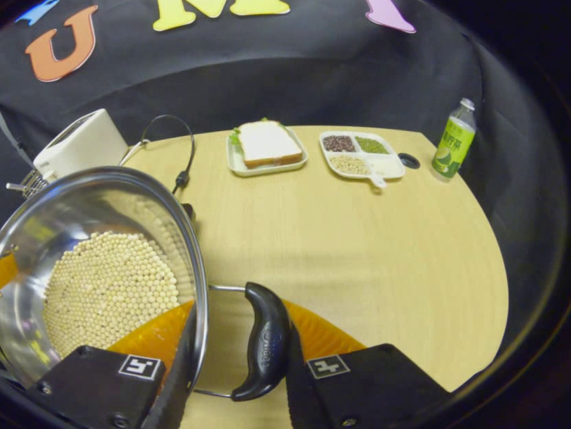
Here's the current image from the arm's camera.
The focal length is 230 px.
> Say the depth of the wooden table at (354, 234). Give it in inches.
12.6
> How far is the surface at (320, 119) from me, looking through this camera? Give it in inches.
24.3
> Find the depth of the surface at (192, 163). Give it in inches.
16.5
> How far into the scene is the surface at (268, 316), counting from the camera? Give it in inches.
4.3
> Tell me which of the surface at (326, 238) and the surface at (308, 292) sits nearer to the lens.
surface at (308, 292)
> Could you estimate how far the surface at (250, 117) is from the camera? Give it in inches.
22.9
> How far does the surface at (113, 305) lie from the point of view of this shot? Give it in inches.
5.5
